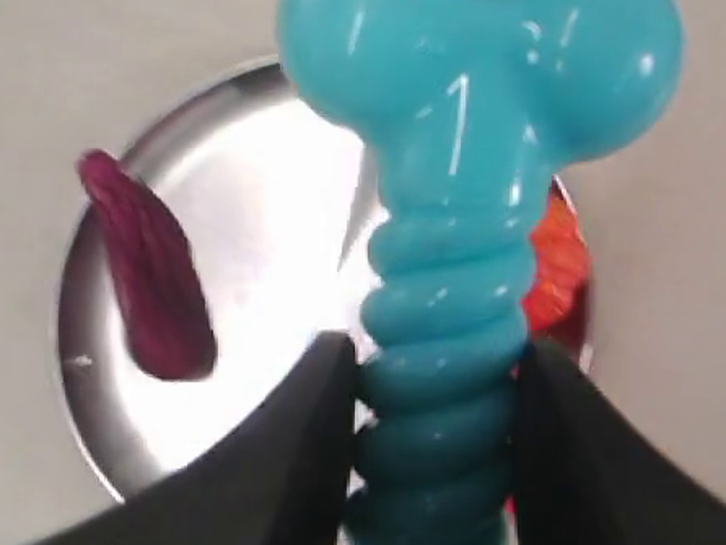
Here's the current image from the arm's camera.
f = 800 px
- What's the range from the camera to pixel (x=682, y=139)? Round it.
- I'd estimate 0.40 m.
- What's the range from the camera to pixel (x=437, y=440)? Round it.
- I'd estimate 0.10 m.
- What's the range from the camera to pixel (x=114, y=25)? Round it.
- I'd estimate 0.43 m.
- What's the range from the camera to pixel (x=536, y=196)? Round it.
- I'd estimate 0.11 m.
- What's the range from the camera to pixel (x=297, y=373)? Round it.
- I'd estimate 0.10 m.
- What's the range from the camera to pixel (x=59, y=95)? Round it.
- I'd estimate 0.43 m.
